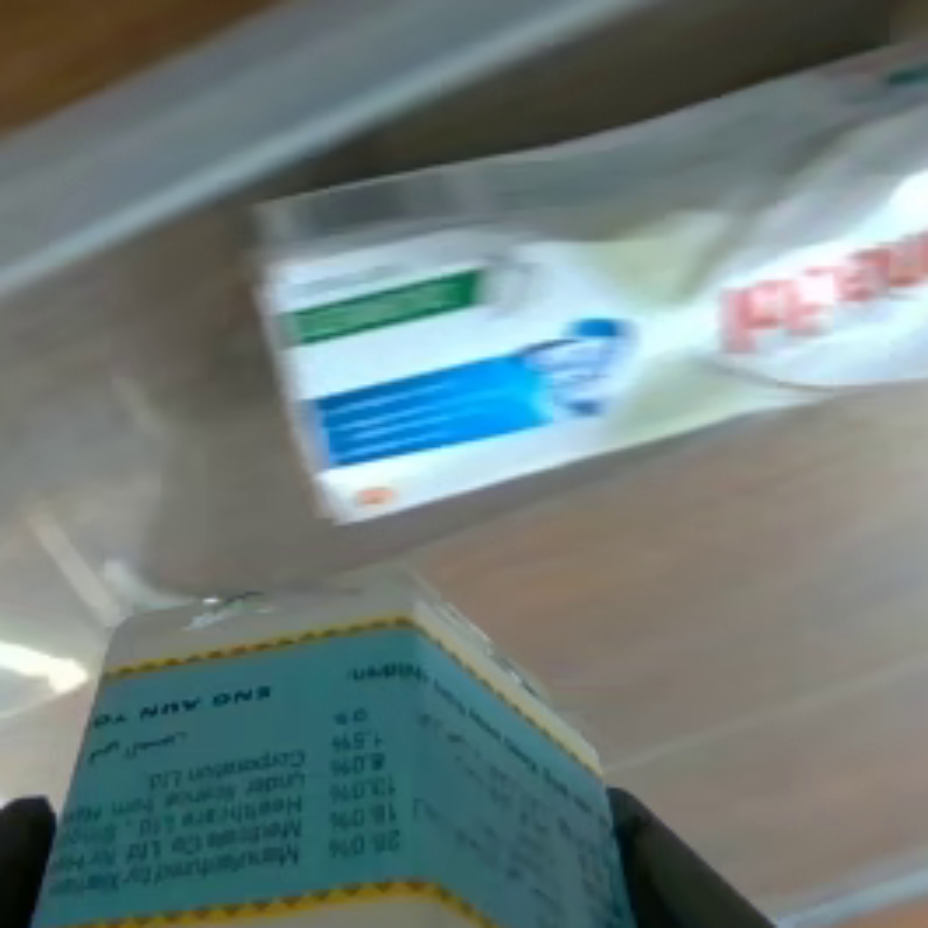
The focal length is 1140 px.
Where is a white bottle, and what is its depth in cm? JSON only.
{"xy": [334, 905], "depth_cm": 6.5}
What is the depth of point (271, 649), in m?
0.085
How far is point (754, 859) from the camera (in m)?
0.297
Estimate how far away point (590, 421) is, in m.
0.184
